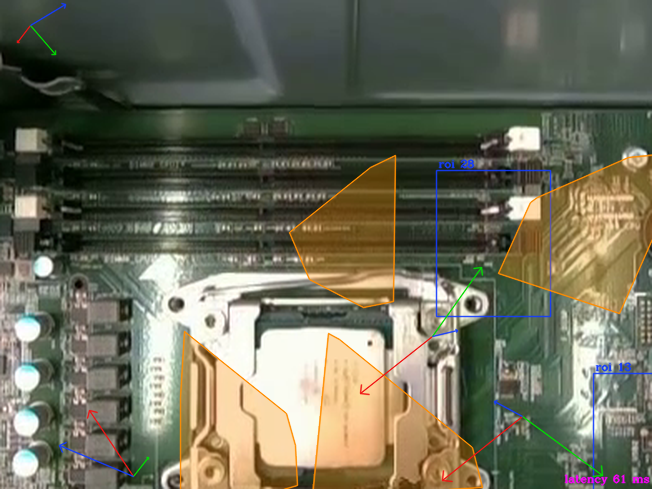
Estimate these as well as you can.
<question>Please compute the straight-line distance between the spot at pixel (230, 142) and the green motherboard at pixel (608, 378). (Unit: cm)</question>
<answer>The distance of the spot at pixel (230, 142) from the green motherboard at pixel (608, 378) is about 14.1 centimetres.</answer>
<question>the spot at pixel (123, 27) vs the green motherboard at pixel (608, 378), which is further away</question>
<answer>Seen from the camera, of the spot at pixel (123, 27) and the green motherboard at pixel (608, 378) the further one is the green motherboard at pixel (608, 378).</answer>
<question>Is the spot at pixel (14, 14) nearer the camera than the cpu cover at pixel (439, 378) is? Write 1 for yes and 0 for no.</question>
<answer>1</answer>
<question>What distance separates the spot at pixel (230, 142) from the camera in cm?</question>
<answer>The spot at pixel (230, 142) is at a depth of 21.1 centimetres.</answer>
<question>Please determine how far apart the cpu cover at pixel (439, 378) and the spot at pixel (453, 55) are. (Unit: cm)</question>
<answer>Measured in 3D, the distance from the cpu cover at pixel (439, 378) to the spot at pixel (453, 55) is 9.6 centimetres.</answer>
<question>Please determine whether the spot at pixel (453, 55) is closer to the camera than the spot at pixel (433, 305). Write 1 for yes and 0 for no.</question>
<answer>1</answer>
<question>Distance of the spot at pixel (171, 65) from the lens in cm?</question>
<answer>The spot at pixel (171, 65) has a depth from the camera of 18.4 centimetres.</answer>
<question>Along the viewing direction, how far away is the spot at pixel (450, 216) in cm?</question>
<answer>From the lens, the spot at pixel (450, 216) is about 20.7 centimetres away.</answer>
